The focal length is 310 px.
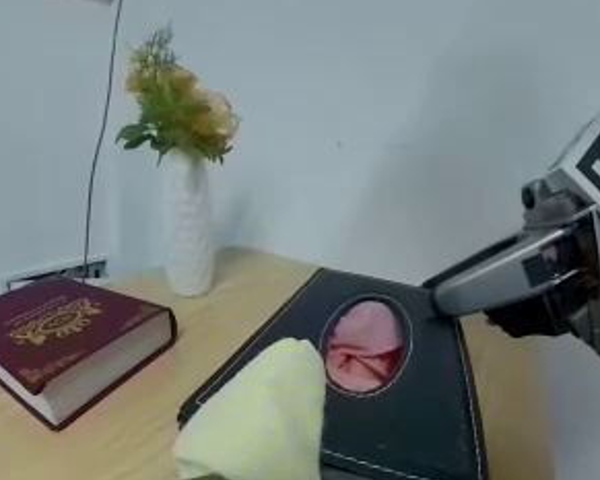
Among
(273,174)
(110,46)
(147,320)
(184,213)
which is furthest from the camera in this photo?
(110,46)

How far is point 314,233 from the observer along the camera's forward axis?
617 mm

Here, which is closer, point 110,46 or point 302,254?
point 302,254

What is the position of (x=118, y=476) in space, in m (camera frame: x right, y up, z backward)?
(-0.118, -0.148, -0.143)

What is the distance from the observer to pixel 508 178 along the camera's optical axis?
1.441 feet

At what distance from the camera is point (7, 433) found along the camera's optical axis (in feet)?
0.499

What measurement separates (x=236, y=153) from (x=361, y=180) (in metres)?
0.297

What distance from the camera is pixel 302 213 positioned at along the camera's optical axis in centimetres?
62.8

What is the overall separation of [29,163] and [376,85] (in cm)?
80.4

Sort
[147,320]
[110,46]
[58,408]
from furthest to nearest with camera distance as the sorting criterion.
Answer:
[110,46], [147,320], [58,408]

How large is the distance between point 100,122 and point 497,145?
932 millimetres

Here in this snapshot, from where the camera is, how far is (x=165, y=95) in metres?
0.348

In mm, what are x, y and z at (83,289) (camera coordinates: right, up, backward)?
(-258, -49, -321)

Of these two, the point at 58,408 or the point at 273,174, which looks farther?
the point at 273,174

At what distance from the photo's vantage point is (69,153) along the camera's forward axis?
0.727 m

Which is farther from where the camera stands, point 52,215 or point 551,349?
point 52,215

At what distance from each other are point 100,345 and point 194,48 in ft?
2.560

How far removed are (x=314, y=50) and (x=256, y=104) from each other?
0.159 meters

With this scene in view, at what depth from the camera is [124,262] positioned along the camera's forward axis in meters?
0.854

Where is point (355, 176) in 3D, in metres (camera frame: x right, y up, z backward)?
(0.098, 0.115, -0.566)

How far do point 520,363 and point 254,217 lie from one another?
55.6cm

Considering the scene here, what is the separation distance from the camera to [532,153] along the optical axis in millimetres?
418

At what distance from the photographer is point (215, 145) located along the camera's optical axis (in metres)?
0.426
